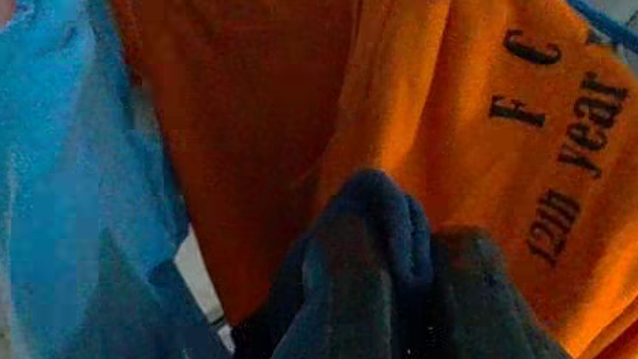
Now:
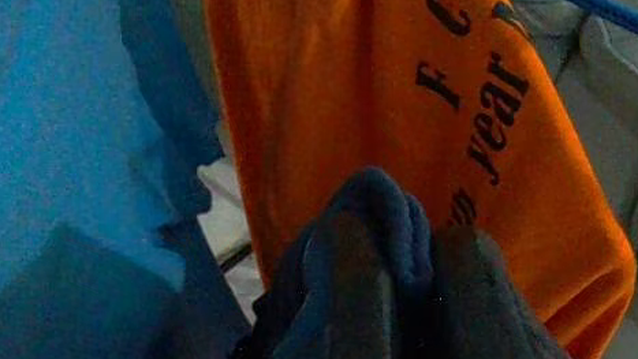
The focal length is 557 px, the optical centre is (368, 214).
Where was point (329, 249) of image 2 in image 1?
on the gripper
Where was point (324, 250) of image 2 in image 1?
on the gripper
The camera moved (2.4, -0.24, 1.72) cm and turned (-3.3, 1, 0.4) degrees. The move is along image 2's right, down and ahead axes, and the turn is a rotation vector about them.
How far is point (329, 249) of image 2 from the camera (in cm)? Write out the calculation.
In image 1: it moves with the camera, so can't triangulate
Estimated depth ~ 8.0 cm
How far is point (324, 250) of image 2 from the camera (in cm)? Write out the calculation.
In image 1: it moves with the camera, so can't triangulate
Estimated depth ~ 8.0 cm
